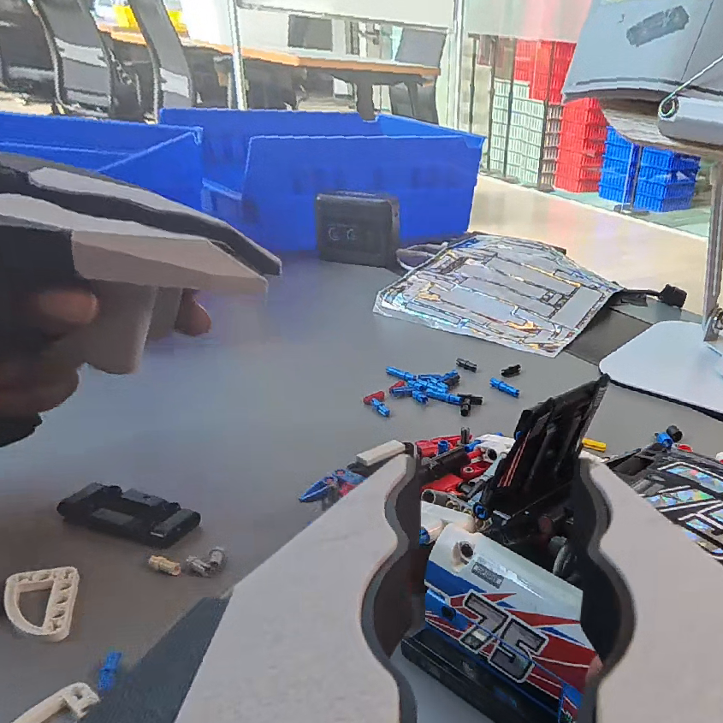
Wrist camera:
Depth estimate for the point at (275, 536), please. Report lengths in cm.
~31.3 cm.
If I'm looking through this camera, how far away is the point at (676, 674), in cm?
~7.0 cm.
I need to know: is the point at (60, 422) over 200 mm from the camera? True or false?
True.
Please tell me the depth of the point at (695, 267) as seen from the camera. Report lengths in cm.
~354.3 cm.
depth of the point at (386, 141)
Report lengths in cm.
~77.5 cm.
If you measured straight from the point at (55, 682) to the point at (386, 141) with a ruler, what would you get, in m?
~0.638 m.
